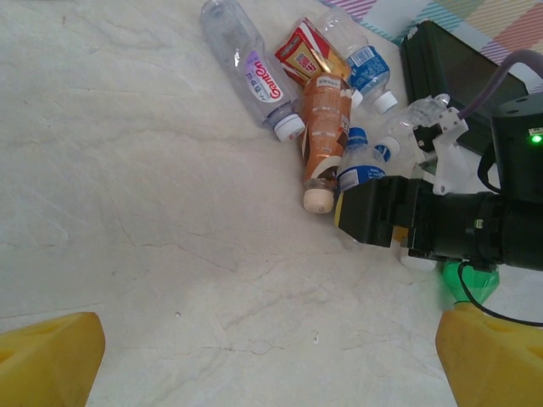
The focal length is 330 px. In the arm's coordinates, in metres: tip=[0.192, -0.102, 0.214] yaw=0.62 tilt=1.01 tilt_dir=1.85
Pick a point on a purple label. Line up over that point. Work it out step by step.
Purple label: at (254, 72)
Where the gripper would land: (143, 357)
Error right in the picture ≈ 0.060 m
Error up in the picture ≈ 0.277 m
Picture right, in the arm's axes = (cos(yaw), sin(yaw)) = (cos(0.62), sin(0.62)) = (0.814, 0.581)
Picture up, in the arm's axes = (-sin(yaw), cos(yaw)) = (-0.581, 0.814)
Move = error right × picture right + error up × picture up = 0.060 × (0.814, 0.581) + 0.277 × (-0.581, 0.814) = (-0.112, 0.260) m
Target = tip + move = (0.192, -0.102) + (-0.112, 0.260) = (0.080, 0.158) m
Length of the move = √((-0.112)² + 0.260²) = 0.283 m
Lined up to begin with (within 0.02 m)? 0.283 ≥ 0.02, so no
